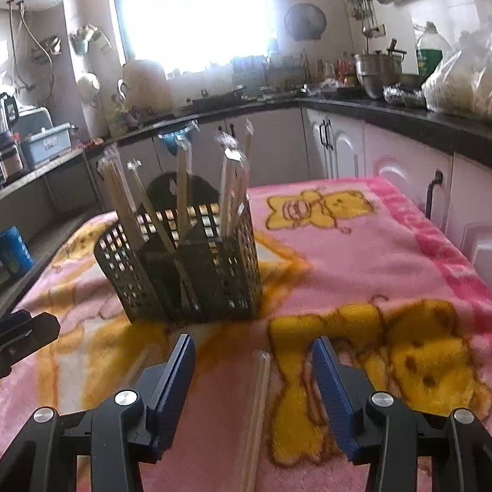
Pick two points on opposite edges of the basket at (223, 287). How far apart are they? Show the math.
Actual size ≈ 17.5 cm
Edges: (172, 172), (180, 321)
Size in pixels = √((180 - 172)² + (321 - 172)²) = 149 px
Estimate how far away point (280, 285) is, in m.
0.36
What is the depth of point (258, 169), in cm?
155.6
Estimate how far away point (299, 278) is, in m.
0.37
